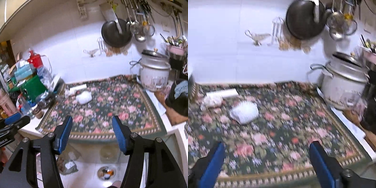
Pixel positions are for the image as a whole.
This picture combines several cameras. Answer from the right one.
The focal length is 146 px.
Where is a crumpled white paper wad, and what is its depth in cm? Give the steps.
Location: (245, 113)
Edge pixels: (232, 118), (257, 106)
Apparent size = sqrt((257 - 232)^2 + (118 - 106)^2) = 28 px
Actual size ≈ 12.1 cm
Distance = focal length * actual size / apparent size = 146 * 12.1 / 28 = 63.1 cm
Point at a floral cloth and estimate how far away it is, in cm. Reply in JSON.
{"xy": [267, 143], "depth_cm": 53.4}
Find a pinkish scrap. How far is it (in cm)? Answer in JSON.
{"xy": [212, 102], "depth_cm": 66.6}
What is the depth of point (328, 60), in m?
0.847
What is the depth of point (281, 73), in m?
0.850
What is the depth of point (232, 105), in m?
0.720
